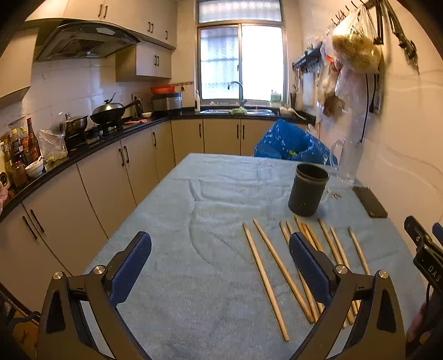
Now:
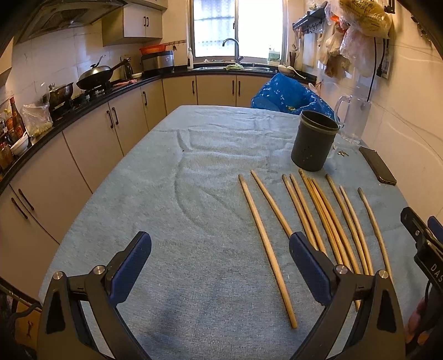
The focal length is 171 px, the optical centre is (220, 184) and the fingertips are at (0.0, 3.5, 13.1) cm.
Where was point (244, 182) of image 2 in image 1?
[247, 229]
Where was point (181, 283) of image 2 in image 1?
[196, 307]
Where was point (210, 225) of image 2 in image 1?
[219, 263]
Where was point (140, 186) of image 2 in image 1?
[159, 229]
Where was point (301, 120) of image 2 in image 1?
[296, 174]
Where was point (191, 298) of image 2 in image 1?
[204, 318]
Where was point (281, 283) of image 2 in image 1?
[276, 307]
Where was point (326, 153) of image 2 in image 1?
[317, 199]
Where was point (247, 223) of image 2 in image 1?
[249, 262]
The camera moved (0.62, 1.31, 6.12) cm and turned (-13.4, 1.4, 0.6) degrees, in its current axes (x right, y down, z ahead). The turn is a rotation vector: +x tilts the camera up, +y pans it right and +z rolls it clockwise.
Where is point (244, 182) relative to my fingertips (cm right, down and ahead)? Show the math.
In image 1: (247, 229)
Lens distortion: small
Without the rotation = (247, 229) rotated by (13.4, -1.4, -0.6) degrees = (242, 188)
Parallax in y = 188 - 182 = 6 px, too small to triangulate
Estimated depth: about 27.4 cm
Right of the camera = (x - centre x) * depth / focal length = (244 - 220) * 27.4 / 171 = 3.8 cm
Down from the camera = (y - centre y) * depth / focal length = (182 - 184) * 27.4 / 171 = -0.3 cm
From the fingertips = (right, down, depth) - fingertips = (3.8, -0.3, 27.4) - (0.0, 3.5, 13.1) = (3.8, -3.8, 14.3) cm
Between the fingers? no
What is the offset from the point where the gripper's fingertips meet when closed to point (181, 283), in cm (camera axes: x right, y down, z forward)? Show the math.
In image 1: (196, 307)
Lens distortion: too large to triangulate
Estimated depth: about 15.9 cm
Right of the camera: about -4.2 cm
Down from the camera: about 10.6 cm
From the fingertips = (right, down, depth) - fingertips = (-4.2, 10.6, 15.9) - (0.0, 3.5, 13.1) = (-4.2, 7.1, 2.8) cm
Between the fingers? no
